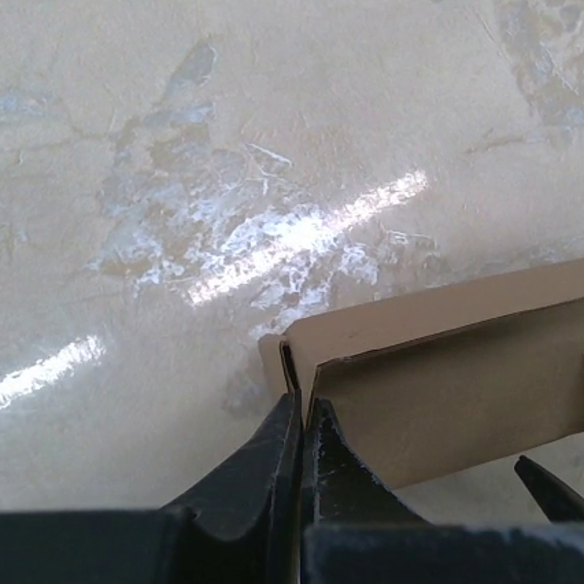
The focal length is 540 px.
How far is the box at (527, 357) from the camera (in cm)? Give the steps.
Actual size ≈ 5.4 cm
Opposite edges: (509, 274), (547, 441)
Size in the image = √((547 - 509)² + (441 - 274)²) = 171 px
Depth = focal length · actual size / size in the image = 540 · 5.4 / 171 = 17.1 cm
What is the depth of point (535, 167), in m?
0.273
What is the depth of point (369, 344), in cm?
14.2
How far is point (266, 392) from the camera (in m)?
0.243
